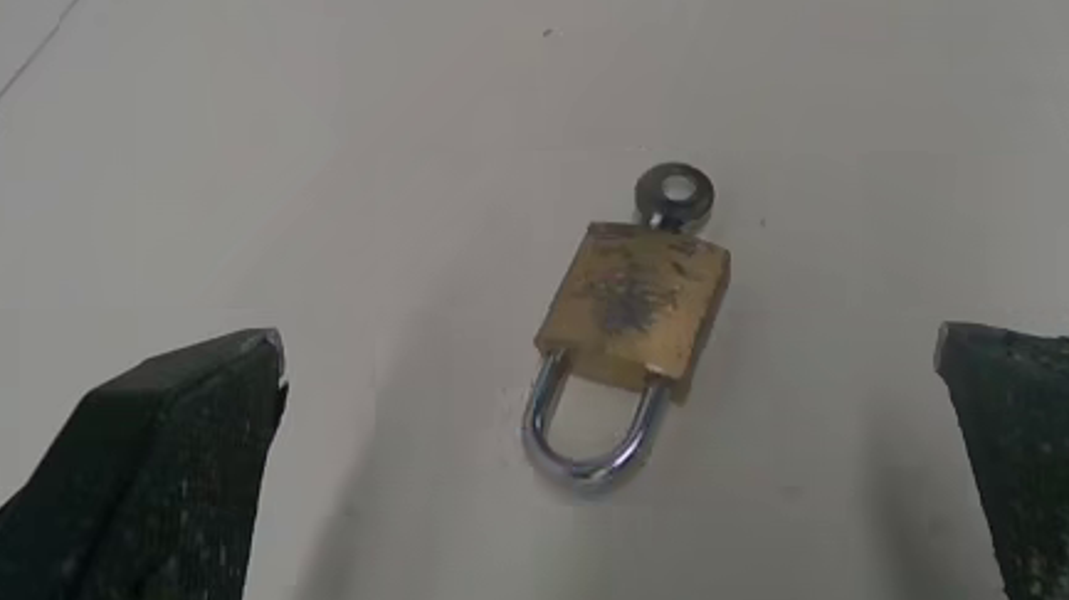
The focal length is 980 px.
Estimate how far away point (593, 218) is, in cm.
16.2
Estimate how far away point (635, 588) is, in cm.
12.9
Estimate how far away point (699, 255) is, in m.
0.14
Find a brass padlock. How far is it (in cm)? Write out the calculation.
Pixel: (635, 307)
Edge pixels: (556, 295), (700, 355)
Size in the image = √((700 − 556)² + (355 − 295)²) = 156 px
True size ≈ 2.3 cm
Depth = focal length × true size / size in the image = 980 × 2.3 / 156 = 14.4 cm
